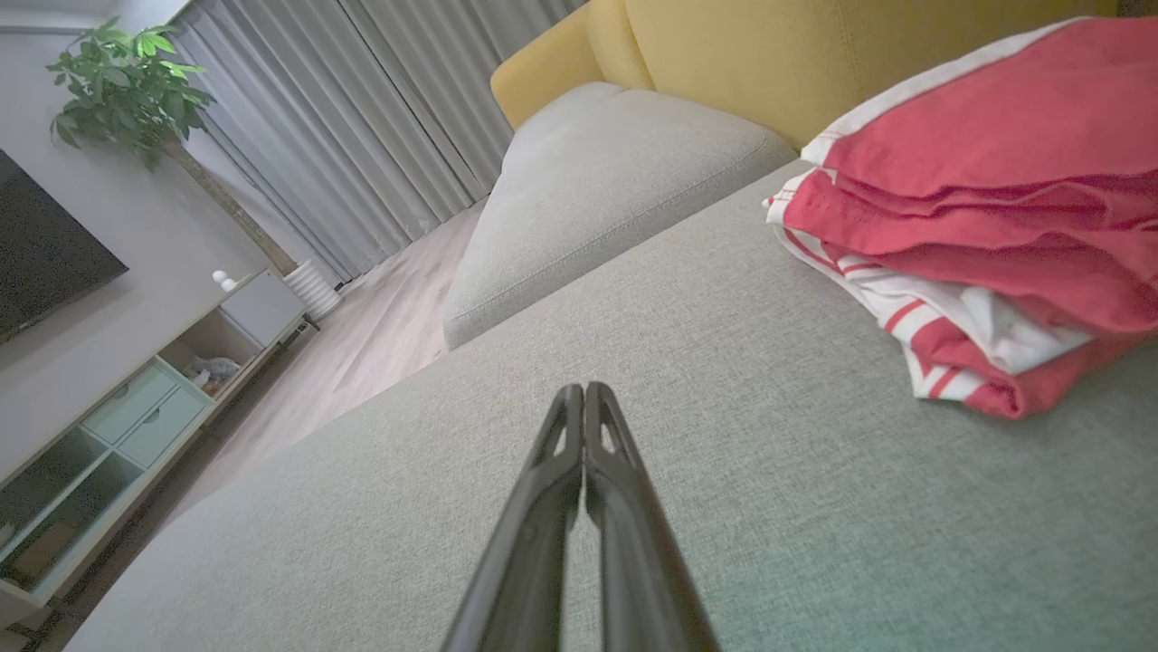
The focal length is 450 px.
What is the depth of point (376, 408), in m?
0.416
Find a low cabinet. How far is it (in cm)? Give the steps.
Pixel: (137, 407)
Endpoints: (89, 408), (161, 473)
Size in the image = √((161 - 89)² + (473 - 408)²) = 97 px
Actual size ≈ 35.1 cm
Depth = focal length × actual size / size in the image = 450 × 35.1 / 97 = 162.8 cm
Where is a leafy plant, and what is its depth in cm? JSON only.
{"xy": [127, 81], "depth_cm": 225.7}
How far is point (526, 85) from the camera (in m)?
2.532
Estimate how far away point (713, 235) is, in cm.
33.1
